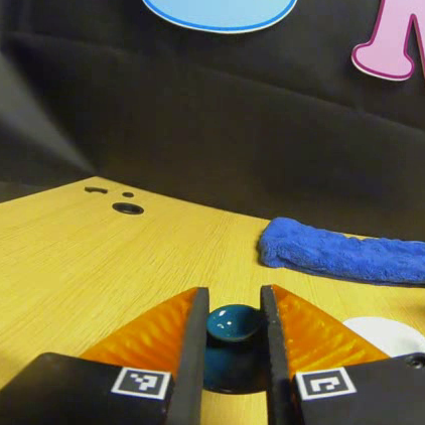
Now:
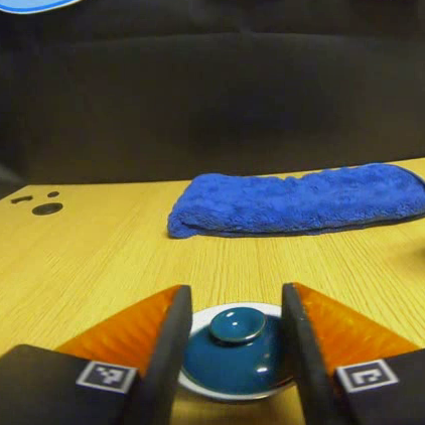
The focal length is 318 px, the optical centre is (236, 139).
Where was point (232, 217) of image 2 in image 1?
[320, 259]
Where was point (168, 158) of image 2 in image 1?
[246, 195]
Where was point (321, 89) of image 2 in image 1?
[399, 170]
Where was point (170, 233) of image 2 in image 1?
[262, 261]
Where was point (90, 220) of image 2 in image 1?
[177, 231]
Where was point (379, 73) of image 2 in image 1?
out of view
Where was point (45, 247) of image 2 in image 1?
[143, 246]
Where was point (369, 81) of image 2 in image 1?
out of view
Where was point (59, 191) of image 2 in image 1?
[134, 193]
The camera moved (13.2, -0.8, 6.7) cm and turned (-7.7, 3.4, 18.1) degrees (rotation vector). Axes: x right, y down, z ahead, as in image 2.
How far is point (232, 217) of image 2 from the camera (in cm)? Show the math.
Match in image 1: (320, 259)
Lens distortion: too large to triangulate
Estimated depth ~ 33.8 cm
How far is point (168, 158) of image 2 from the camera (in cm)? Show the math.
Match in image 1: (246, 195)
Lens distortion: too large to triangulate
Estimated depth ~ 52.7 cm
